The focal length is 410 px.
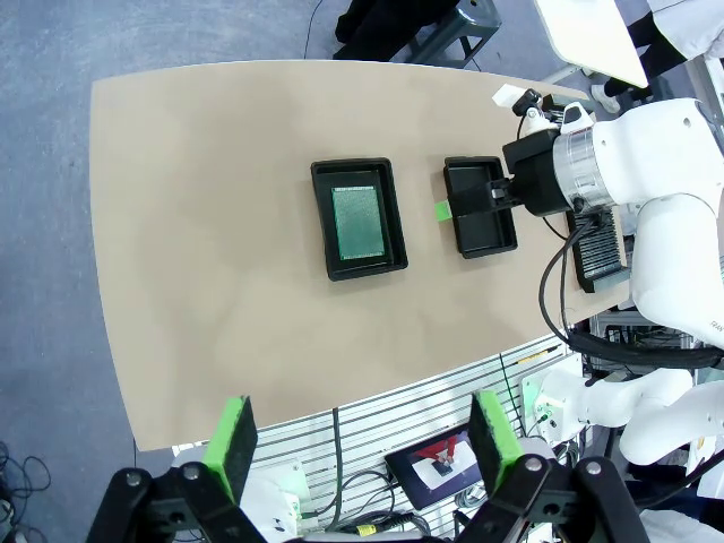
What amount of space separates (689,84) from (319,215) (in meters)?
5.248

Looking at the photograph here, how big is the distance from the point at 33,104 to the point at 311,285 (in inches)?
57.72

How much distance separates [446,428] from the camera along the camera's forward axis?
880 millimetres

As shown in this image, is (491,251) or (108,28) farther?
(108,28)

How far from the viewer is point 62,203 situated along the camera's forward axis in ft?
3.847

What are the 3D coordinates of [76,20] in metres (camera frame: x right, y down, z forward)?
(-1.206, -1.076, 1.151)

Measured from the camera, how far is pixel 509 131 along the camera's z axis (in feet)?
2.684

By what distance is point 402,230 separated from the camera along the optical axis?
27.72 inches

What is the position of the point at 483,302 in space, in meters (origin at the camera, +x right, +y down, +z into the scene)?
(0.235, 0.051, 0.765)

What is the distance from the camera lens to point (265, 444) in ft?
2.355

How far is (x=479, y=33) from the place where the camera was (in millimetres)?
1482

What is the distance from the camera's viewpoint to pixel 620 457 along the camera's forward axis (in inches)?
91.01

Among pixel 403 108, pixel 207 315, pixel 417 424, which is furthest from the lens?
pixel 417 424

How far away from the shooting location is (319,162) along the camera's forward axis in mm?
619

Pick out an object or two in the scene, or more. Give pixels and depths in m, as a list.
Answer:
- green BCB [356,221]: 0.671 m

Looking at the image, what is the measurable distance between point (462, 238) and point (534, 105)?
0.343 m

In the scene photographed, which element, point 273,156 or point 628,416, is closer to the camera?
point 273,156

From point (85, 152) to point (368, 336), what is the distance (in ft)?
4.235
